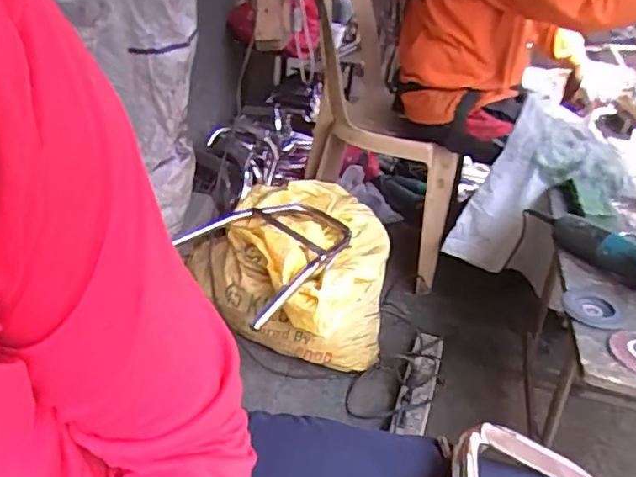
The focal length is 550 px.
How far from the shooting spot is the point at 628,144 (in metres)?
2.365

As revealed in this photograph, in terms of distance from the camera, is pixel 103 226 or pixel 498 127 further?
pixel 498 127

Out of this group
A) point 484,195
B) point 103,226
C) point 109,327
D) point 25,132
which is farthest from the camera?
point 484,195

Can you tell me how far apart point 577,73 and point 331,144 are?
728 mm

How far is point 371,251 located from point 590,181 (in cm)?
50.8

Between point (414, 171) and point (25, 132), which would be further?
point (414, 171)

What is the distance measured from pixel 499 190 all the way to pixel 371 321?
1.425ft

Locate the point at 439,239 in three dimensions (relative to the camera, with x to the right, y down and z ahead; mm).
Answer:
(317, 2, 1454)

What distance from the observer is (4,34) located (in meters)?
0.149

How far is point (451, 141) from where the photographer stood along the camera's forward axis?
133.0 centimetres

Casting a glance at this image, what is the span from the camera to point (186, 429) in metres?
0.286

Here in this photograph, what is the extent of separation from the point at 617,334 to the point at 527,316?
603 mm

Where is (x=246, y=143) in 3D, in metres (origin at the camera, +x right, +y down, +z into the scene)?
(-0.231, -0.305, 1.757)

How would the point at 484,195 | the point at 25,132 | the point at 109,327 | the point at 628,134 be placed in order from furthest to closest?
the point at 628,134 > the point at 484,195 > the point at 109,327 > the point at 25,132

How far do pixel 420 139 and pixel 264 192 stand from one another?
0.410m

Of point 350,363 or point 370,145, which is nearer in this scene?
point 350,363

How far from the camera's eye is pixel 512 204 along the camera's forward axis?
1.330 metres

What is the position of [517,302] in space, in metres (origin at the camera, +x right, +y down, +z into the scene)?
(0.502, 0.161, 1.410)

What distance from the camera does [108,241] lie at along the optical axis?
20.5cm

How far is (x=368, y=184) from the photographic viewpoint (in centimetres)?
188.2

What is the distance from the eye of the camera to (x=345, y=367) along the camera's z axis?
3.968 ft

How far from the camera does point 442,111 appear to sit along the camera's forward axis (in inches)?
51.65

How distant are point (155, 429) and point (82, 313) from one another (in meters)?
0.098
